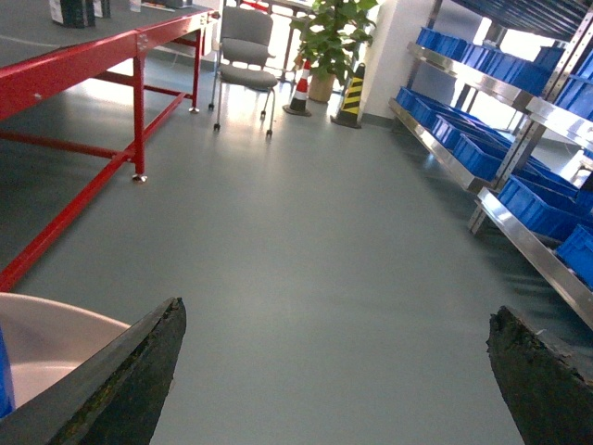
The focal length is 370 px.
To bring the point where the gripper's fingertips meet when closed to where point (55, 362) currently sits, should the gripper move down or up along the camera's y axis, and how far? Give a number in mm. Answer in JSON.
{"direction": "down", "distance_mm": 62}

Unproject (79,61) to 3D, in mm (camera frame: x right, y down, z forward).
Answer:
(-732, -555, 1215)

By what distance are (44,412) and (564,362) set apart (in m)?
0.098

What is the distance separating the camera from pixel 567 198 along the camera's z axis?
2232 mm

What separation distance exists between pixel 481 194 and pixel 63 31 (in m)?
2.236

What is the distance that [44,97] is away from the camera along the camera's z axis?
1.055 metres

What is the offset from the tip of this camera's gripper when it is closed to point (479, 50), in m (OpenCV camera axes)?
(1.224, -1.275, 2.467)

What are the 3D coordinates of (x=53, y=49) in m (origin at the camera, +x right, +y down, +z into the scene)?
(-0.767, -0.558, 1.143)

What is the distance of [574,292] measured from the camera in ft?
5.229

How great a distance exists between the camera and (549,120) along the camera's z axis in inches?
72.79

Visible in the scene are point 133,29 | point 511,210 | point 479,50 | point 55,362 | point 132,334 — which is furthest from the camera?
point 479,50

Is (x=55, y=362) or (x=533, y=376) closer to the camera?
(x=533, y=376)

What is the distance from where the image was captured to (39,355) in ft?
0.775

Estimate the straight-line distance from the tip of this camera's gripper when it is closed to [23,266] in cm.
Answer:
150.9

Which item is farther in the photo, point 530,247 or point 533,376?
point 530,247

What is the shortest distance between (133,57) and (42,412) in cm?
192.4

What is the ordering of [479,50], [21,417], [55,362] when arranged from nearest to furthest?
[21,417]
[55,362]
[479,50]

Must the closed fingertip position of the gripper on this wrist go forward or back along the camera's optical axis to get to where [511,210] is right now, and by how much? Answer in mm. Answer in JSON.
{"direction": "forward", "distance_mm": 1938}

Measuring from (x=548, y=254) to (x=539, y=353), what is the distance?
200.9 cm

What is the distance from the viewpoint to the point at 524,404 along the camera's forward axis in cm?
8.2

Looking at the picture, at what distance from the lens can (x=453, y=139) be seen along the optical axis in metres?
2.777

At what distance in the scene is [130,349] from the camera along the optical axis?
0.076 m

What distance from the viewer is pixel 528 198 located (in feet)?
6.400

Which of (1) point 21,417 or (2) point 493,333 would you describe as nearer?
(1) point 21,417

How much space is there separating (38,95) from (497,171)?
2388 millimetres

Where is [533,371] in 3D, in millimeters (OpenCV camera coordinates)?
(50, 31, 80)

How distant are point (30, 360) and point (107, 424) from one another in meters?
0.224
